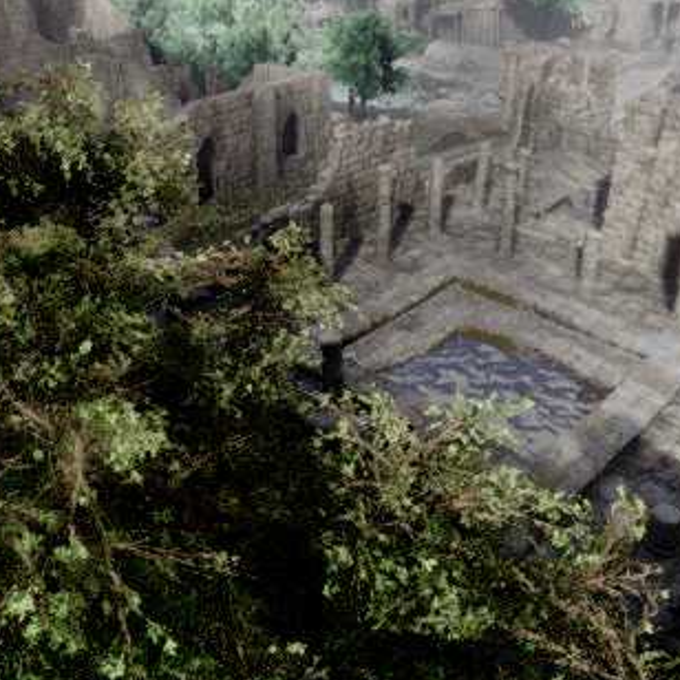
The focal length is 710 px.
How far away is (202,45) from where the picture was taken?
187ft

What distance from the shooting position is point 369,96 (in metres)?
47.7

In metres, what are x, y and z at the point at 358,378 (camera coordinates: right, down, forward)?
(0.51, 1.07, 21.71)

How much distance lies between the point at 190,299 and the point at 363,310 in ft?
20.8

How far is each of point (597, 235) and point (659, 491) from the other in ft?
35.9

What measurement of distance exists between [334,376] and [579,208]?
71.0 ft

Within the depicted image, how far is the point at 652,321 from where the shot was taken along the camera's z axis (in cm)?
2549

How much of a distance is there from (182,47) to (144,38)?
145 inches

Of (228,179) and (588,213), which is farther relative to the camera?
(228,179)

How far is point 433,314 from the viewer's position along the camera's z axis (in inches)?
1035

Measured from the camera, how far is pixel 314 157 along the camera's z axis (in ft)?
148

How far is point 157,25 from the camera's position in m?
67.2

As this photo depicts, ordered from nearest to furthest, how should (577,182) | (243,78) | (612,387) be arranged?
(612,387)
(577,182)
(243,78)

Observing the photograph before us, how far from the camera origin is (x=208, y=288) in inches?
1051

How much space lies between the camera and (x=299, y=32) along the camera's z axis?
176 ft

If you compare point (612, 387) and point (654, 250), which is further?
point (654, 250)

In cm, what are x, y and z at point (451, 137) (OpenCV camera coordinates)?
(769, -1411, 4827)

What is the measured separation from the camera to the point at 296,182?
42.6 meters

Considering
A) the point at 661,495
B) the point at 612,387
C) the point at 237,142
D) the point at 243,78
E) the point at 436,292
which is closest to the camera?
the point at 661,495

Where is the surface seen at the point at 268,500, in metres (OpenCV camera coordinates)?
(-0.81, 1.71, 8.01)

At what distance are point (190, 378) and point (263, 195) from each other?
32.9m

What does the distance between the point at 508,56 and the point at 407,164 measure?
22.3 meters

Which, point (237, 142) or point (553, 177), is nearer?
point (553, 177)
